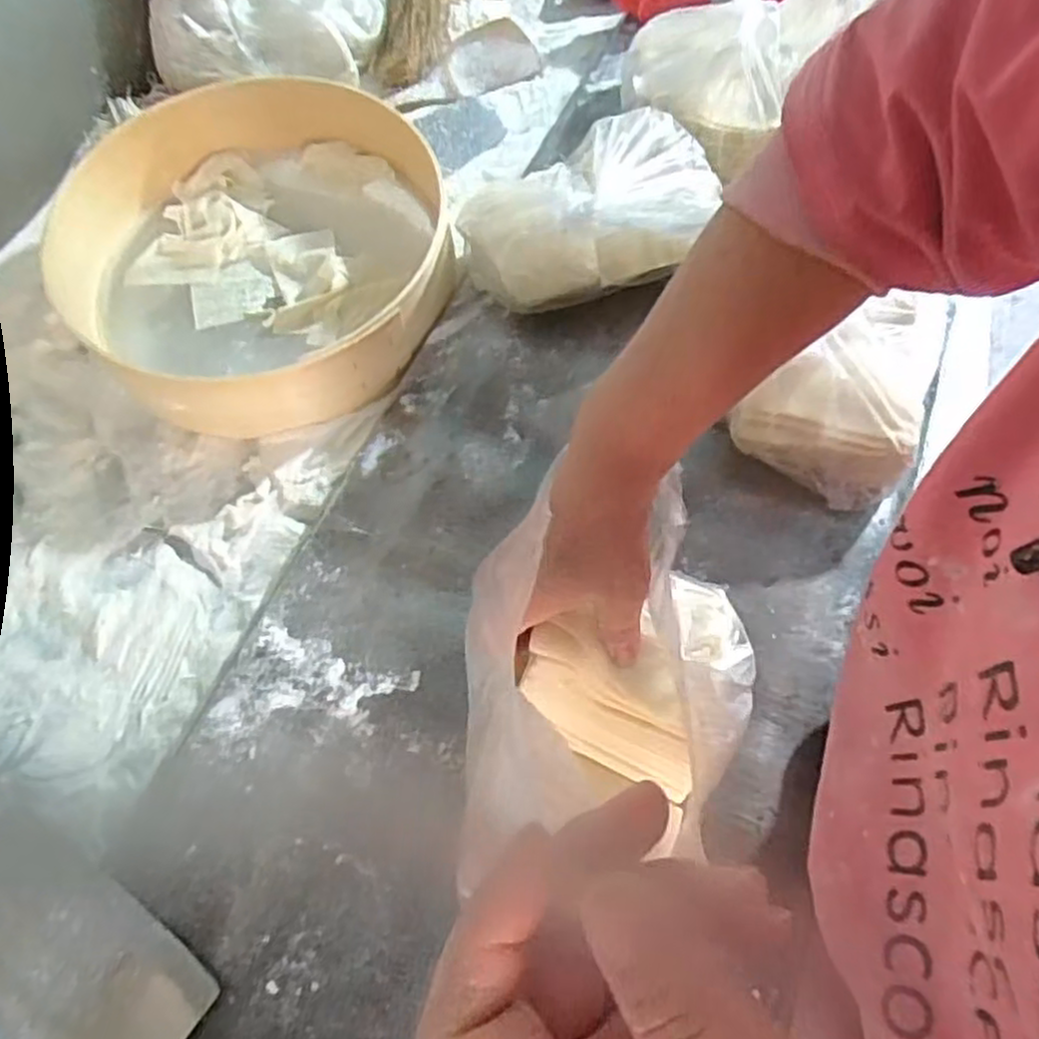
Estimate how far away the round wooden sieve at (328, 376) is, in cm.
57.4
